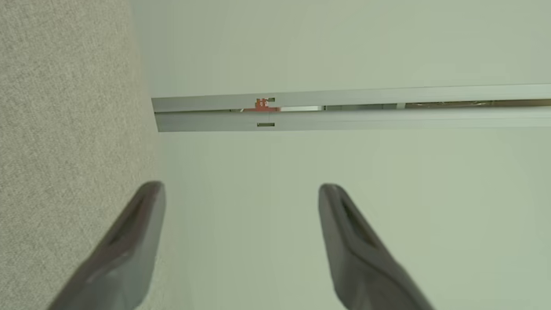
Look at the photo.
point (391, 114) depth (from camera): 0.759 meters
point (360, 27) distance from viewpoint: 0.683 meters
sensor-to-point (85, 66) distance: 0.248 meters
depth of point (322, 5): 0.666 meters
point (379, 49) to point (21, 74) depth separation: 0.518 meters
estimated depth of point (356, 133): 0.776 meters
